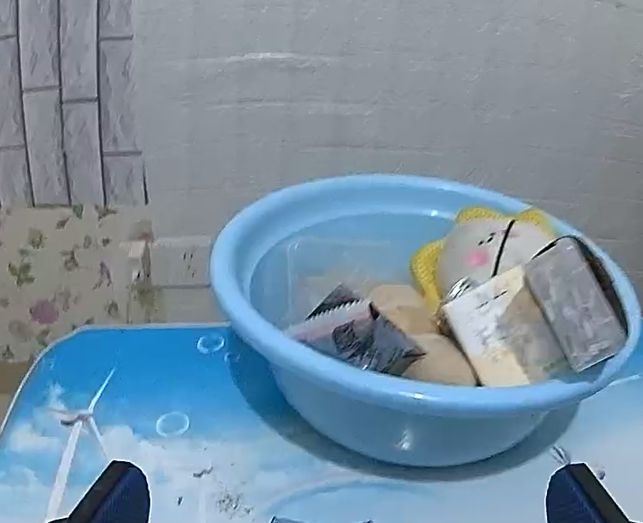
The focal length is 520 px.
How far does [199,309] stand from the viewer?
0.953 meters

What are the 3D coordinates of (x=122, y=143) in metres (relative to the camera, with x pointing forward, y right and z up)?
(0.778, -0.323, 0.198)

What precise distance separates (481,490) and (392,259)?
19.7cm

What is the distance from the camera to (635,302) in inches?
10.34

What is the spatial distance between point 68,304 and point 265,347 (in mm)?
852

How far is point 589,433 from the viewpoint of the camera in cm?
29.5

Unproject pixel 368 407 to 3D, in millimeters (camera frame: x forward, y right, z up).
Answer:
(232, 22, -68)

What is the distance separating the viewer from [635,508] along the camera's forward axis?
0.239 meters

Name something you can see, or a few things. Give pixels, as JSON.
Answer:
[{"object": "blue basin", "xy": [410, 424]}]

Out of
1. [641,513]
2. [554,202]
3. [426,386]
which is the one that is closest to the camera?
[426,386]

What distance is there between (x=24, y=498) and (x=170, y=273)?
27.06 inches

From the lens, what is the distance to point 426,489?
0.260m

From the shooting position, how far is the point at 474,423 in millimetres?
220

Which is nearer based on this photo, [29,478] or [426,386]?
[426,386]

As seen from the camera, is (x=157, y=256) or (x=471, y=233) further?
(x=157, y=256)

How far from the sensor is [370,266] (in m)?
0.399

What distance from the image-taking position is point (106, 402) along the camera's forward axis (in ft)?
1.021

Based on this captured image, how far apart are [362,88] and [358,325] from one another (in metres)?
0.633
